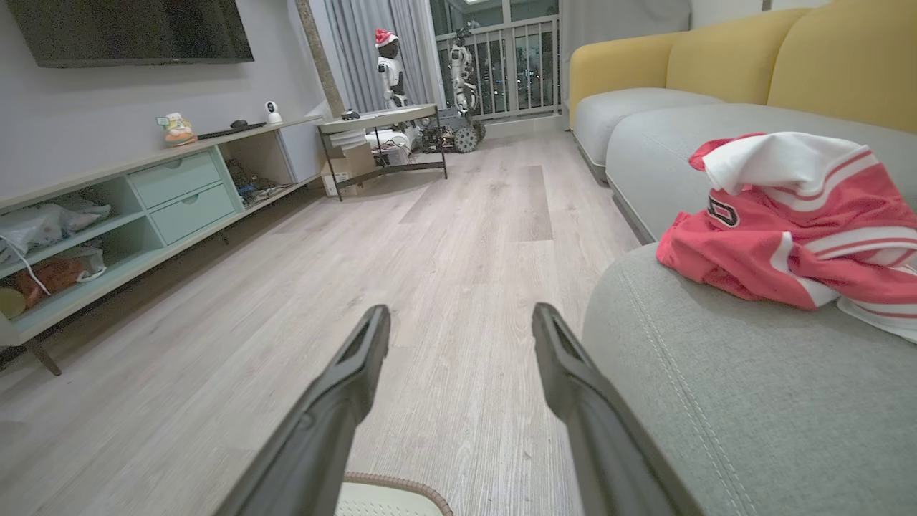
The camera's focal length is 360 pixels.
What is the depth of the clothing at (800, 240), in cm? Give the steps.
Real span ≈ 14.7 cm
Endpoints: (784, 303), (827, 137)
Span in pixels = √((827 - 784)² + (303 - 137)²) = 171 px
Depth = focal length × real span / span in pixels = 360 × 14.7 / 171 = 30.9 cm
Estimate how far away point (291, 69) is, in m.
2.791
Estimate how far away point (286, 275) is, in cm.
146.4
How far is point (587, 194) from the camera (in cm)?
178.0
